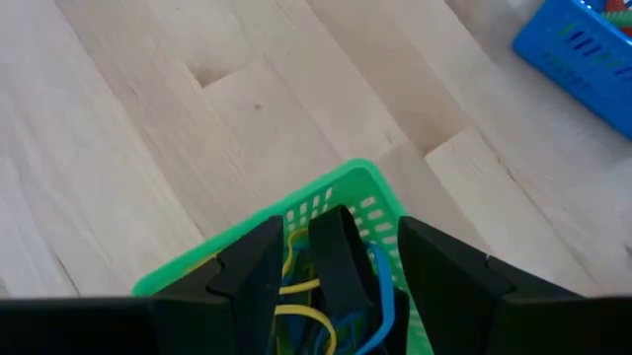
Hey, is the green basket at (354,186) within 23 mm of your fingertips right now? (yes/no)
no
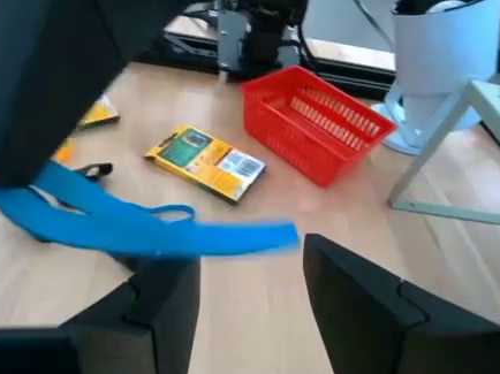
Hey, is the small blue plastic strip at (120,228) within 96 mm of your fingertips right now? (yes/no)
yes
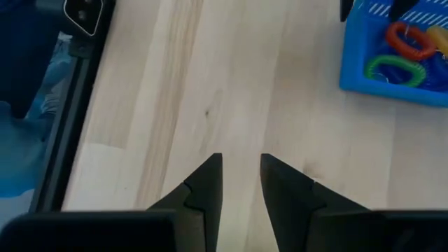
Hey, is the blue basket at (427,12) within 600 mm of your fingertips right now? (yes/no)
yes
